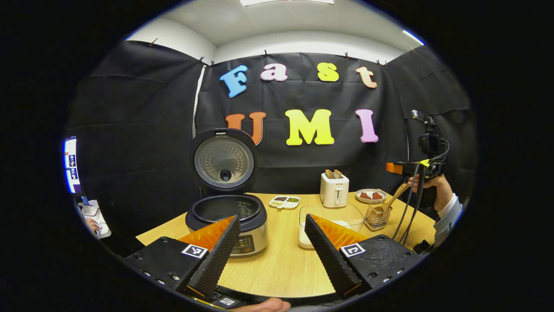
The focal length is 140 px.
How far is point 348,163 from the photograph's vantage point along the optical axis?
2.853 feet

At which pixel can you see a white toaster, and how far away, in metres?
(334, 189), 0.568 metres

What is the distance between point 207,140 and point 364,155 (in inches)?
36.86

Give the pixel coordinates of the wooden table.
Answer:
[281, 264]

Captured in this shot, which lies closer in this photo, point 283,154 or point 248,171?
point 248,171

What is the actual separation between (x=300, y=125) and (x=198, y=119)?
2.645 ft

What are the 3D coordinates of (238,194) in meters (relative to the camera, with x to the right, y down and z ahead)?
(-0.129, 0.141, 0.443)

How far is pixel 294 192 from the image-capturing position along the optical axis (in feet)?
3.074

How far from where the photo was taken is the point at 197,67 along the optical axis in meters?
0.827

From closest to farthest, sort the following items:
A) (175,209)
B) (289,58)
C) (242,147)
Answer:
(242,147)
(175,209)
(289,58)

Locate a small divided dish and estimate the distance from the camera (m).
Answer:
[284, 201], 0.698 m

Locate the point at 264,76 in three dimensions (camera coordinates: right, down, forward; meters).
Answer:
(-0.096, -0.737, 0.922)

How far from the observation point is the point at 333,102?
87.4 centimetres

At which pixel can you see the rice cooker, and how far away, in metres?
(254, 229), 0.267 metres

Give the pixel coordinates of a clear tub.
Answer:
(331, 216)

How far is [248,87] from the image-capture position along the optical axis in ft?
3.100

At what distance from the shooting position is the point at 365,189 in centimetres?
71.1

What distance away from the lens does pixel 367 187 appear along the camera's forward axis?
0.821 m

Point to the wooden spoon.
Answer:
(391, 200)

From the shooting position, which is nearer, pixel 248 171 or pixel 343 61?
pixel 248 171

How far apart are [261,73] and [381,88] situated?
97.0cm

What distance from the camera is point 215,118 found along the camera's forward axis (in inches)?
38.14

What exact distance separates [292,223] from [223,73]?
1.334m
